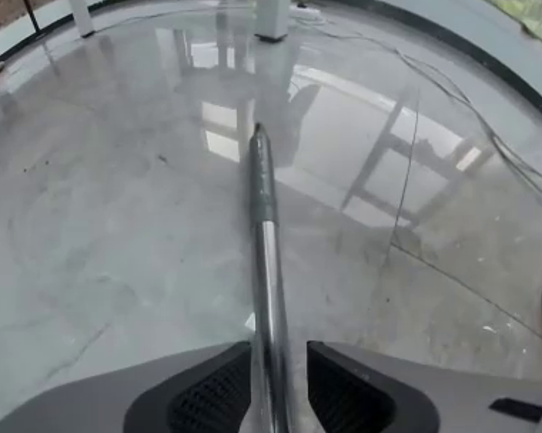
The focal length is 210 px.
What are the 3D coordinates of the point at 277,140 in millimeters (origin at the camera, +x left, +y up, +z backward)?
(-7, 81, -223)

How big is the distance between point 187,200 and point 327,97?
0.235 m

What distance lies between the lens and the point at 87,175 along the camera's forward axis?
0.191m

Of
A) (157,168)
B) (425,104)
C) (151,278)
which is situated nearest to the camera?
(151,278)

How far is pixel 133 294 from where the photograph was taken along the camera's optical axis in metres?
0.134

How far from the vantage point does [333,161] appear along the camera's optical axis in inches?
8.34

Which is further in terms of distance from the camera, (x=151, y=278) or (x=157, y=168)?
(x=157, y=168)

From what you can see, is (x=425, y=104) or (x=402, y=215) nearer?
(x=402, y=215)

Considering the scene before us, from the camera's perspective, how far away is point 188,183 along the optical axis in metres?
0.188

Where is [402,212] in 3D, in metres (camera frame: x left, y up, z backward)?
(-0.124, 0.005, -0.185)

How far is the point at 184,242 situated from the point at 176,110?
0.609 feet

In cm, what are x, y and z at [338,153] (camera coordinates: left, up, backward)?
(-7.1, 6.8, -21.9)

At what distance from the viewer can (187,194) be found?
181mm

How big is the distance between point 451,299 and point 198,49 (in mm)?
552

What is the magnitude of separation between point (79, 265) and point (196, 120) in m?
0.192

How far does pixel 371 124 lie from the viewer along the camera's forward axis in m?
0.253

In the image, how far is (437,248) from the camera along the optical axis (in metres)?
0.167

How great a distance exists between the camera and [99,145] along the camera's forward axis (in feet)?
0.706

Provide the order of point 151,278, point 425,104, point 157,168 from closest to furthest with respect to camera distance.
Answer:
point 151,278
point 157,168
point 425,104

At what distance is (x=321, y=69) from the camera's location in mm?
332

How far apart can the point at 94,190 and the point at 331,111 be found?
0.929 feet

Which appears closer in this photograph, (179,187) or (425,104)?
(179,187)

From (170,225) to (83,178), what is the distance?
131 millimetres
